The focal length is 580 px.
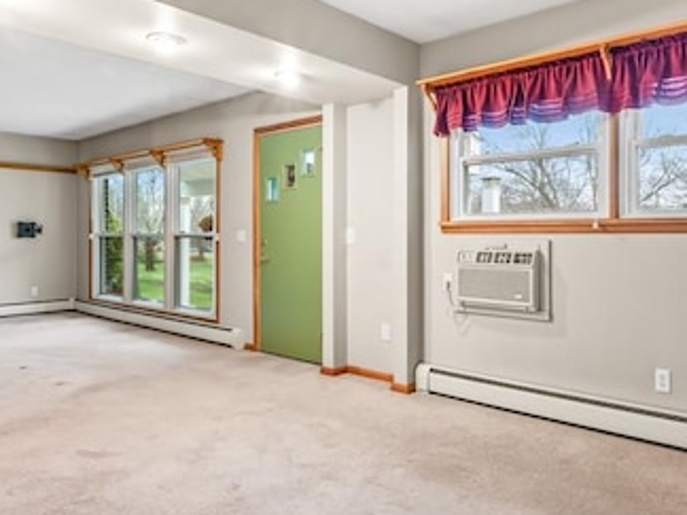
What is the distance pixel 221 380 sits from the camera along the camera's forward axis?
4.61m

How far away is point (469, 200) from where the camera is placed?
156 inches

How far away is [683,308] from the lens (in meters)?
2.86

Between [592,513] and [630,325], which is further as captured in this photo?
[630,325]

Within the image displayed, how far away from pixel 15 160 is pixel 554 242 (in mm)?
7669

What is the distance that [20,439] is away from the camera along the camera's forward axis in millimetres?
3350

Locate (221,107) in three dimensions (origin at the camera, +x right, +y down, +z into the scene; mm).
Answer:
(-1236, -1583, 6290)

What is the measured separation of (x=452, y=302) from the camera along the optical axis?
12.9 ft

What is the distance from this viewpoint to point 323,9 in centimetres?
352

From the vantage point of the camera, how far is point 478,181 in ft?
12.9

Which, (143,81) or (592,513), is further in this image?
(143,81)

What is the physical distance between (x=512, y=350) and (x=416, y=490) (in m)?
1.39

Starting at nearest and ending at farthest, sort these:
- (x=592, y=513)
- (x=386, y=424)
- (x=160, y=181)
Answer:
(x=592, y=513), (x=386, y=424), (x=160, y=181)

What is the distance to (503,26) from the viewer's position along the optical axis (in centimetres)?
366

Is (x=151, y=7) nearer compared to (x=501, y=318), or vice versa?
(x=151, y=7)

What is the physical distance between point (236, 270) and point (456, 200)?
2881mm

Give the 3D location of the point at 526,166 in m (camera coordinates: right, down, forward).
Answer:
(1.20, -0.59, 3.65)

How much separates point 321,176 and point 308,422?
2.34 meters

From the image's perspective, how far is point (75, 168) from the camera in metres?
8.82

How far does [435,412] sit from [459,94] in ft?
6.81

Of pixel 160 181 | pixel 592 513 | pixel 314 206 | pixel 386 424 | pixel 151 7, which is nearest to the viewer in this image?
pixel 592 513

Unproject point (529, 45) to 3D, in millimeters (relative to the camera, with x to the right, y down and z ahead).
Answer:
(1169, -1318, 3512)

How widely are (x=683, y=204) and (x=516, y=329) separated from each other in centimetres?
122
